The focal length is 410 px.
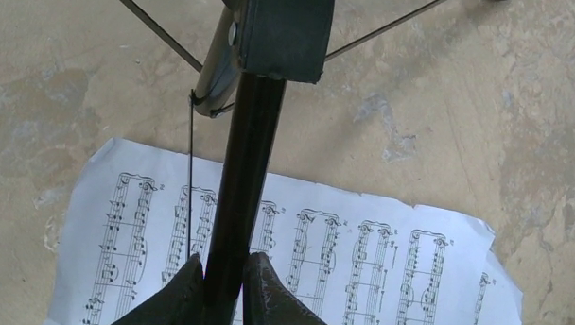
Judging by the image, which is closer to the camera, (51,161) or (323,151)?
(51,161)

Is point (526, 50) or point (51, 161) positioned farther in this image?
point (526, 50)

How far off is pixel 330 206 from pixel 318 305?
6.9 cm

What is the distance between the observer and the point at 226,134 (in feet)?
0.912

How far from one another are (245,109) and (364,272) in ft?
0.712

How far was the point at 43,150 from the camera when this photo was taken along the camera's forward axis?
0.789 feet

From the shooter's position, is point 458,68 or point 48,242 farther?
point 458,68

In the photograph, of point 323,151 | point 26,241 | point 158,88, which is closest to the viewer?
point 26,241

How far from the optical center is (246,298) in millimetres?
99

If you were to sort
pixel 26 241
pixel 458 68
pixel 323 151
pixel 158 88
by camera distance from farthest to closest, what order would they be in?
pixel 458 68, pixel 323 151, pixel 158 88, pixel 26 241

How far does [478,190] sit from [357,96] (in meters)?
0.124

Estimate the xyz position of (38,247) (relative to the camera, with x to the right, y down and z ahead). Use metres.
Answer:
(-0.152, 0.051, 0.231)

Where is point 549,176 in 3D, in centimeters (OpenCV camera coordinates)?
(22.0, 1.2, 36.1)

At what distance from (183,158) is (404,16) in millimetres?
209

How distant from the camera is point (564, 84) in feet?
1.246

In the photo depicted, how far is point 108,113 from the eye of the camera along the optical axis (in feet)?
0.839

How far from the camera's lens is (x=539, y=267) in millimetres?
344

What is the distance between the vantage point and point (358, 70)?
31.8 cm

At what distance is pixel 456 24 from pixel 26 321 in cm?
38.2

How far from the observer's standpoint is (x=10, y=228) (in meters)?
0.228

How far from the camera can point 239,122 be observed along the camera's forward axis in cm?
10.7

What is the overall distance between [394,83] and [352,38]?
4.8 centimetres

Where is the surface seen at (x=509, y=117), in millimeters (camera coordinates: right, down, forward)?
(183, -37, 356)
